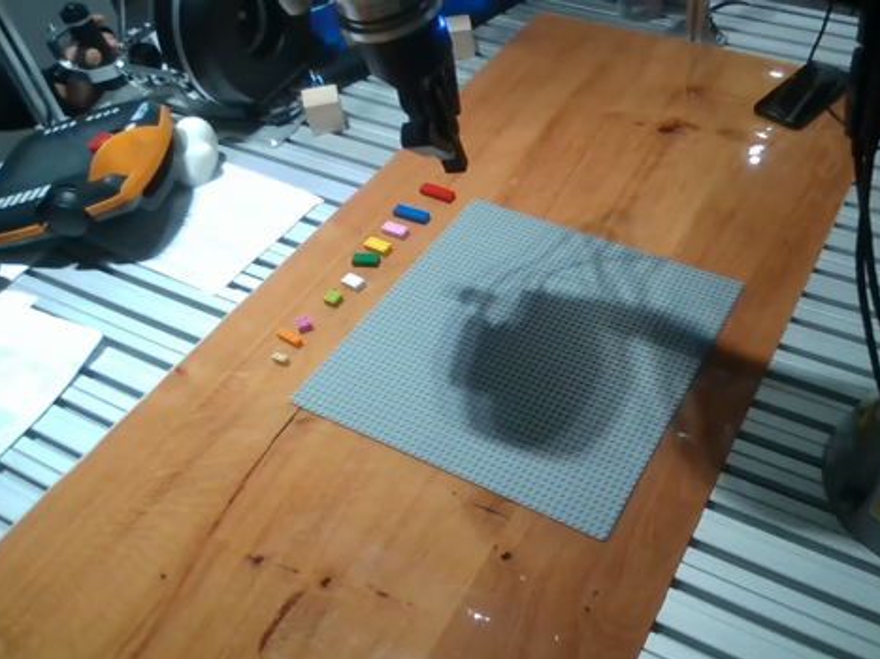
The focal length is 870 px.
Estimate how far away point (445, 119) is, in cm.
77.8
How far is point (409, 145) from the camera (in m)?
0.753
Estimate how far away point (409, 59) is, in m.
0.709
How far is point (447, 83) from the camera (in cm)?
78.4
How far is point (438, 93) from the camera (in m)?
0.755
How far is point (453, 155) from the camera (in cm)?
82.3
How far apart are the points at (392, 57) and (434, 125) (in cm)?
8.9
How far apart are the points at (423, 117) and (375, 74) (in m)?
0.056
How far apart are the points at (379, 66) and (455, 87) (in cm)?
11.2
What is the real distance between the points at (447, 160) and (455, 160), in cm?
1.0
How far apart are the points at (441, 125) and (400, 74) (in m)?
0.074
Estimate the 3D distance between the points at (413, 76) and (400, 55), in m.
0.022
